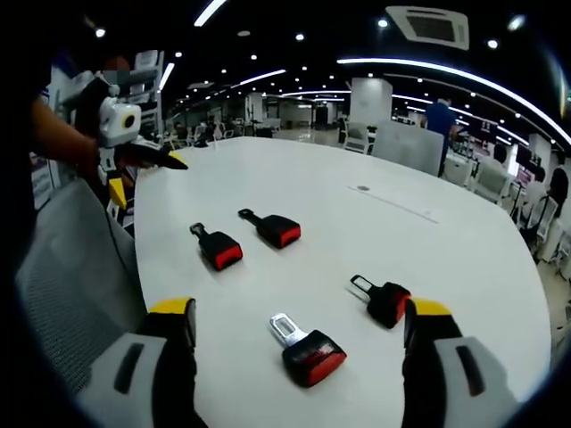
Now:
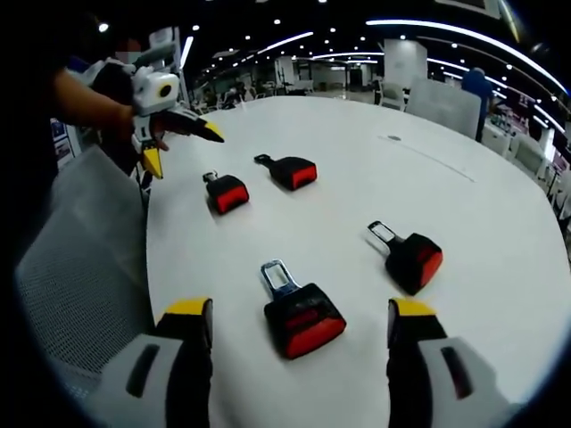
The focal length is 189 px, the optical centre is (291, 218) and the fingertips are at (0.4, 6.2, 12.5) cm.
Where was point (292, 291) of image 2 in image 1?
[300, 337]
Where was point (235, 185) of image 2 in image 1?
[229, 243]
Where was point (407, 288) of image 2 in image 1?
[386, 324]
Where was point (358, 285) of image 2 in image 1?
[348, 327]
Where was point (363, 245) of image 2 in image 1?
[347, 295]
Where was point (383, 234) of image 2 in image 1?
[363, 284]
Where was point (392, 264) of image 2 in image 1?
[372, 308]
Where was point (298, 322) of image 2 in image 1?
[310, 359]
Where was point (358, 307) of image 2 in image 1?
[351, 343]
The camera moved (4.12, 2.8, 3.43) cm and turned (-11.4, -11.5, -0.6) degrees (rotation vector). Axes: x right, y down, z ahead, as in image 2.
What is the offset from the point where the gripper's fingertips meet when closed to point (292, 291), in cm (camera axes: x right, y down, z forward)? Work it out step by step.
In image 1: (300, 337)
Lens distortion: significant, but it mostly cancels in the depth
With the camera's turn undone = (300, 337) rotated by (11.4, 11.5, 0.6) degrees = (335, 292)
Disparity in x = 335 - 292 = 43 px
Pixels from centre = 335 - 291 = 44 px
Depth = (focal length * move right - pixels from centre * move ahead) / disparity = (189 * 4.12 - 44 * 3.43) / 43 = (778.68 - 150.92) / 43 = 627.76 / 43 = 14.6 cm
Right of the camera: about 0.0 cm
Down from the camera: about 5.9 cm
Offset = (right, down, depth) - fingertips = (0.0, 5.9, 14.6) - (0.4, 6.2, 12.5) = (-0.4, -0.3, 2.1) cm
Between the fingers? no
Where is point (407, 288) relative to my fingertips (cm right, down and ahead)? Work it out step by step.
In image 1: (386, 324)
Lens distortion: too large to triangulate
Depth: about 13.5 cm
Right of the camera: about 10.2 cm
Down from the camera: about 6.1 cm
Offset = (right, down, depth) - fingertips = (10.2, 6.1, 13.5) - (0.4, 6.2, 12.5) = (9.8, -0.1, 1.0) cm
Between the fingers? no
